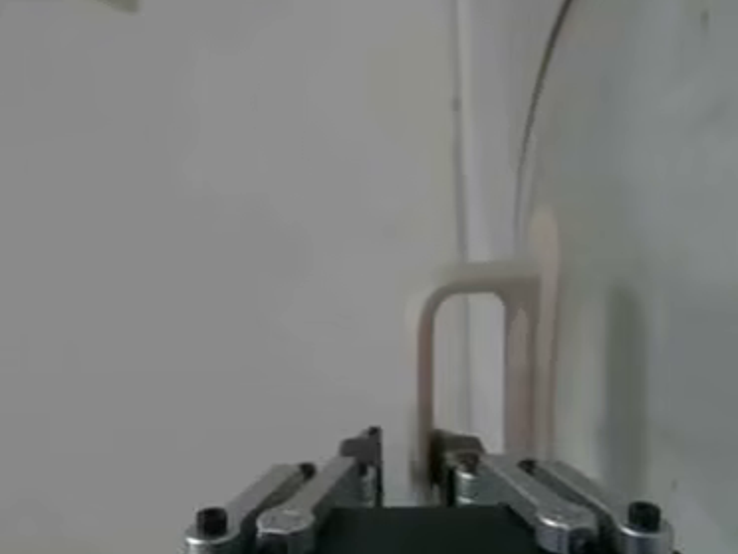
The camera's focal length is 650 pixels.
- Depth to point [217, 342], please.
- 59.2 centimeters
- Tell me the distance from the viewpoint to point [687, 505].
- 18.2 centimeters
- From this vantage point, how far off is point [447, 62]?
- 55.1 centimeters
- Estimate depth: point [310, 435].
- 60.9 centimeters
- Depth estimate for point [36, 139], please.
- 55.8 centimeters
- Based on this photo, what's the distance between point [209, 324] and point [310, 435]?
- 14.0 centimeters
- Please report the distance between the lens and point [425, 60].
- 55.1 centimeters
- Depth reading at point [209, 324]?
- 58.9 centimeters
